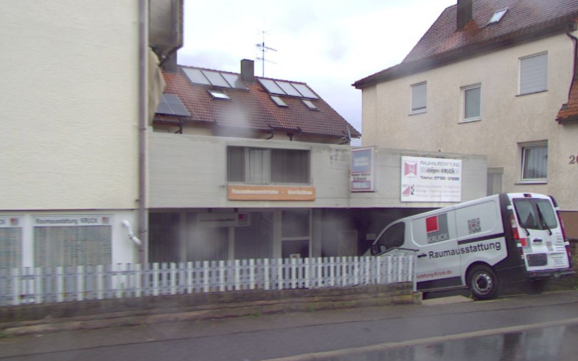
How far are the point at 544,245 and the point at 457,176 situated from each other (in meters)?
3.19

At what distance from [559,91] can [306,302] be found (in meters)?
13.5

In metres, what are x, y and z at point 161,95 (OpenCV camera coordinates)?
(-2.24, -1.42, 9.09)

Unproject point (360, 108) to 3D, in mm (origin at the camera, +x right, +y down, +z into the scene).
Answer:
(3265, -3188, 24788)

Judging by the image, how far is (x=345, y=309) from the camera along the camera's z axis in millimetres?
7407

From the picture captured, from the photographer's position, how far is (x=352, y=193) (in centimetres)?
1150

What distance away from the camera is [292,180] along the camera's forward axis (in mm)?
10618

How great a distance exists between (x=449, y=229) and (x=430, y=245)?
58 cm

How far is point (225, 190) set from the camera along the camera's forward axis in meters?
9.81

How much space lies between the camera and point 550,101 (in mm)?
17273

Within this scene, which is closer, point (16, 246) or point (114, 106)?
point (16, 246)

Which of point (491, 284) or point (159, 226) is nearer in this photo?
point (491, 284)

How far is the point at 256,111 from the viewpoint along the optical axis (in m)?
29.9

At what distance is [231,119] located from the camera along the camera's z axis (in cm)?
2771

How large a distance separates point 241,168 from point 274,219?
3.02 metres

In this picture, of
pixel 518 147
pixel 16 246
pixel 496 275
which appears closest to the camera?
pixel 16 246

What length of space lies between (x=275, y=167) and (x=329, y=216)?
3.87 metres

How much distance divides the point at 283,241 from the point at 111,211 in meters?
5.23

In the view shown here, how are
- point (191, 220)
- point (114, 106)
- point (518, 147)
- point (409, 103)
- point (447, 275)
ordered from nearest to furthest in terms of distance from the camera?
point (114, 106), point (447, 275), point (191, 220), point (518, 147), point (409, 103)

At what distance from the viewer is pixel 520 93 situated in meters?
18.1

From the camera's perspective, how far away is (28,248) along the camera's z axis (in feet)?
26.2

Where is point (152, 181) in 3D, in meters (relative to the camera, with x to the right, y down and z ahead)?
(-2.41, 0.01, 9.04)

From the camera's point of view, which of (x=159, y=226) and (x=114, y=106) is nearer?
(x=114, y=106)
